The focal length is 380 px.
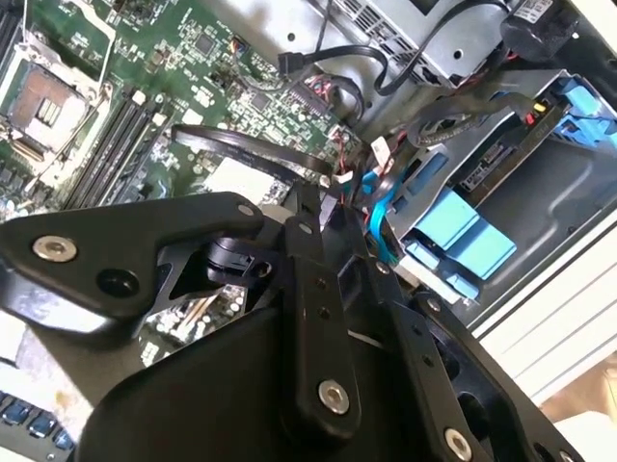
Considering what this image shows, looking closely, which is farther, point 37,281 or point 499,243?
point 499,243

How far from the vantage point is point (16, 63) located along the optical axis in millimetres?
292

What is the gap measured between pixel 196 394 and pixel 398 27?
0.220 meters

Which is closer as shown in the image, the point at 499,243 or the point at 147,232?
the point at 147,232

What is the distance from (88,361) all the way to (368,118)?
29.7 centimetres

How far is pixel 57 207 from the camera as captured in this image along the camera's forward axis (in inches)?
13.21

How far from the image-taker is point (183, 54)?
0.291m

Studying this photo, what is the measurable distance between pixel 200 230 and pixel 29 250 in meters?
0.035

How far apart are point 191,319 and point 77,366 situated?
1.066ft

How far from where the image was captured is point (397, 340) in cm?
8.6

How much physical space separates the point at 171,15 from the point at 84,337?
0.948ft

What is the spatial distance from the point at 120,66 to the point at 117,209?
26.5cm

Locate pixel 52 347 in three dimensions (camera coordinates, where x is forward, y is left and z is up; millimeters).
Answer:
(61, 41, -19)

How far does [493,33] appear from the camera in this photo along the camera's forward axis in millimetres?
215

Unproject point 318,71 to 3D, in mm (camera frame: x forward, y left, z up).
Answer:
(296, -9, 123)

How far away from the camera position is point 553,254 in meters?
0.200

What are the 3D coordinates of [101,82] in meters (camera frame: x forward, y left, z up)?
(0.288, 0.157, 0.113)

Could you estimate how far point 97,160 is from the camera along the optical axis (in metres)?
0.315

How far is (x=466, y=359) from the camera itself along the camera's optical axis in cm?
9.9

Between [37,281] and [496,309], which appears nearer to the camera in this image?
[37,281]

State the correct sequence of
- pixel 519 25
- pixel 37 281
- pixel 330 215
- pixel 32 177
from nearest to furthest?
pixel 37 281, pixel 330 215, pixel 519 25, pixel 32 177

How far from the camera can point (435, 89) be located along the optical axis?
29.7cm

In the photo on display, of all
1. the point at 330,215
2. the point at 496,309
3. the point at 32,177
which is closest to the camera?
the point at 330,215
